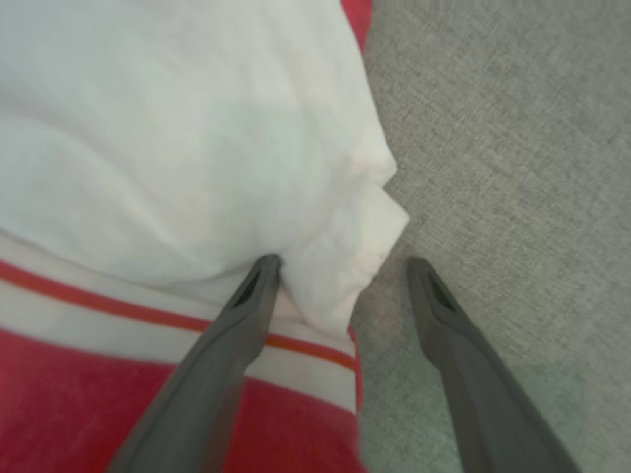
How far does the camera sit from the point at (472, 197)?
8.7 cm

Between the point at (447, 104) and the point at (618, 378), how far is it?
10.1 cm

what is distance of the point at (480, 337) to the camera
7.3 cm

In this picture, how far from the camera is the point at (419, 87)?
8.4 cm

